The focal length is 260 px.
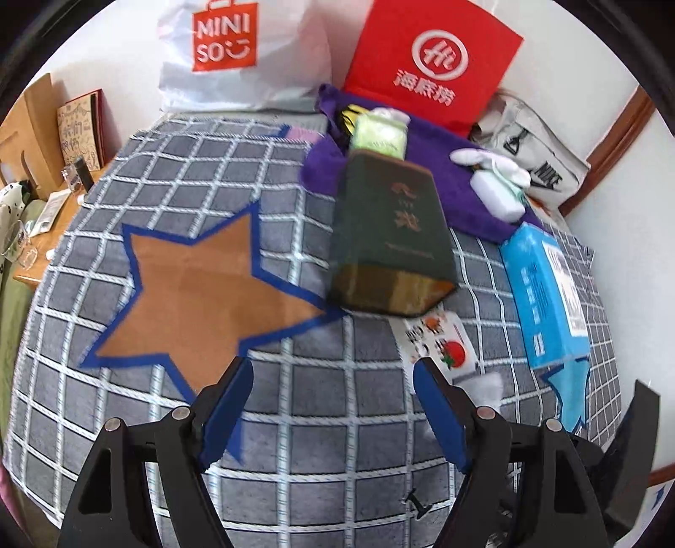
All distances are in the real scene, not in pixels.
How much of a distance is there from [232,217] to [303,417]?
16.3 cm

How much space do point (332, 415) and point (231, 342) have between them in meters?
0.080

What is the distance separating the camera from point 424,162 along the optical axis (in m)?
0.313

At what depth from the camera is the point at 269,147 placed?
25.1 cm

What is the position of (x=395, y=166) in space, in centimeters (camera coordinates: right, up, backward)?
(4.9, 10.2, -18.7)

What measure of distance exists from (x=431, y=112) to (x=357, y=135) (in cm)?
21.0

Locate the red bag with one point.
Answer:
(430, 63)

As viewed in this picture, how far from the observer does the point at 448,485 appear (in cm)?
14.3

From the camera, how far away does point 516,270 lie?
245mm

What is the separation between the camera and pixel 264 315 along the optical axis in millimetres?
171

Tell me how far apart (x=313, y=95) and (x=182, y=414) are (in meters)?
0.374

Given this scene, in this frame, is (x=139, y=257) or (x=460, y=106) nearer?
(x=139, y=257)

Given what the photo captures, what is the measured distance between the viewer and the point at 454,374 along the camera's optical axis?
0.559 ft

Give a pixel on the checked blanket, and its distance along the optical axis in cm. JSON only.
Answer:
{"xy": [295, 401], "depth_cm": 15.0}

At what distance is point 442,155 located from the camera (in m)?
0.343

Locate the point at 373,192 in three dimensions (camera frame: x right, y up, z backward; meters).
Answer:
(0.027, 0.068, -0.164)

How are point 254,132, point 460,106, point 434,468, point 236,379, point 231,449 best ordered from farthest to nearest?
point 460,106
point 254,132
point 434,468
point 231,449
point 236,379

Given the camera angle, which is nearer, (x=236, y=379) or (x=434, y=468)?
(x=236, y=379)

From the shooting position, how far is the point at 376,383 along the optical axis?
6.64 inches
